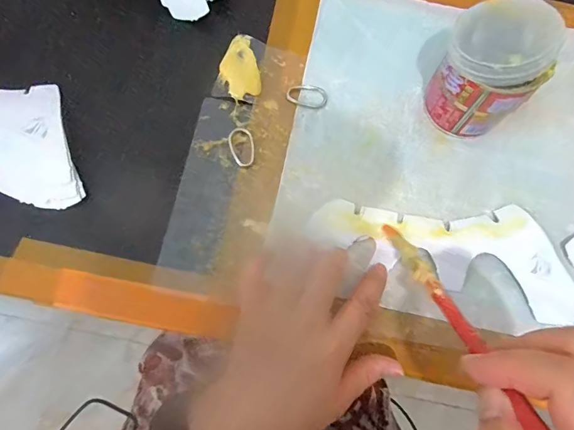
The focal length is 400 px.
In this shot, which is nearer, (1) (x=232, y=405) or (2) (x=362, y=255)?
(1) (x=232, y=405)

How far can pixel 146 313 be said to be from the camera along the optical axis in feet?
0.99

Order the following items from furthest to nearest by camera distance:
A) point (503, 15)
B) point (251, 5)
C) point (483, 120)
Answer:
point (251, 5) > point (483, 120) > point (503, 15)

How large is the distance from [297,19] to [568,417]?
1.102 feet

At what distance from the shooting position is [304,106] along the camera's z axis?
33.0 cm

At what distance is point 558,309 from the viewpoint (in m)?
0.29

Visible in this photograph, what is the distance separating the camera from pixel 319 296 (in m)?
0.25

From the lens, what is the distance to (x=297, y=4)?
1.163 feet

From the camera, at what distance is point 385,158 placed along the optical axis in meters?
0.32

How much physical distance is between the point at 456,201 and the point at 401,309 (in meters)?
0.10

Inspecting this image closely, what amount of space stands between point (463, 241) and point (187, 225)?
0.21m

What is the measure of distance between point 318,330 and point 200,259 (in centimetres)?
10.9

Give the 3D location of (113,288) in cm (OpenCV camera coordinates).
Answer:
(-13.0, 5.5, 29.8)

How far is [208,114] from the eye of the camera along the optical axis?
32.9 centimetres

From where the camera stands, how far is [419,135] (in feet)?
1.07

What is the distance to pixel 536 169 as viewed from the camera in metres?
0.32

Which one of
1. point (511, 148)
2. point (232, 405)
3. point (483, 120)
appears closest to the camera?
point (232, 405)

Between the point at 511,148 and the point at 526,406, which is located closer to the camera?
the point at 526,406

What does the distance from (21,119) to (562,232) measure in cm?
42.9

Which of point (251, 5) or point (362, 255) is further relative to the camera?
point (251, 5)

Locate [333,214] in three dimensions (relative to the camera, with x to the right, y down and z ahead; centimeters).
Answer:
(3.6, -0.1, 30.5)

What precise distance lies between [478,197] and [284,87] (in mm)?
182

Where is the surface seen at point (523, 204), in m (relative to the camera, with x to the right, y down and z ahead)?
(0.186, -0.009, 0.311)
